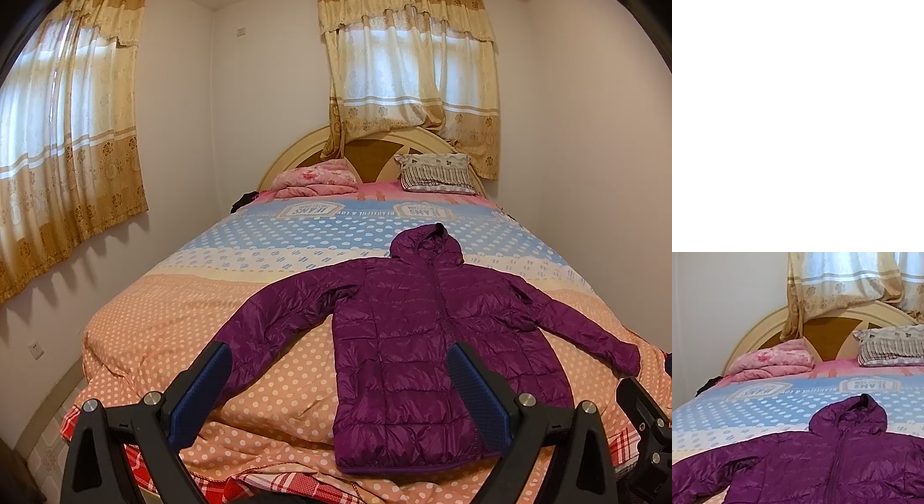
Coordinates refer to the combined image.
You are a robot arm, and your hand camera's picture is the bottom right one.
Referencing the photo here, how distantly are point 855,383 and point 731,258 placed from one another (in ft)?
5.332

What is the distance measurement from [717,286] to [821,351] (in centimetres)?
110.0

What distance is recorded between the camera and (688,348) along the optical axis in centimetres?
240.9

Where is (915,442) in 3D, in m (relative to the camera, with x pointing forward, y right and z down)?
(0.541, 0.260, 0.138)

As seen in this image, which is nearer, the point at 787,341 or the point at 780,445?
the point at 780,445

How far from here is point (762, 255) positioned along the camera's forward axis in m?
2.062

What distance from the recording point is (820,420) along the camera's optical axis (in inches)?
30.80

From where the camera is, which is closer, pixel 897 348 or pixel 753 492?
pixel 753 492

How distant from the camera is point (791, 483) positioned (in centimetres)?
47.9

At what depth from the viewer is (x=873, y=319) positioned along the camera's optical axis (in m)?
1.933

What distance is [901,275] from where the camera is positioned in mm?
1820

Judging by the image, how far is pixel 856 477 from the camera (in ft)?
1.523

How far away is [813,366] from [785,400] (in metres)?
0.774

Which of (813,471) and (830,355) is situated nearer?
(813,471)

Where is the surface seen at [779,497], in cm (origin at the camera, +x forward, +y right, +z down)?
(44.0, -3.8, 20.7)

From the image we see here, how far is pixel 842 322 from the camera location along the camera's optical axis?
199.5cm

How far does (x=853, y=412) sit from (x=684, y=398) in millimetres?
2091

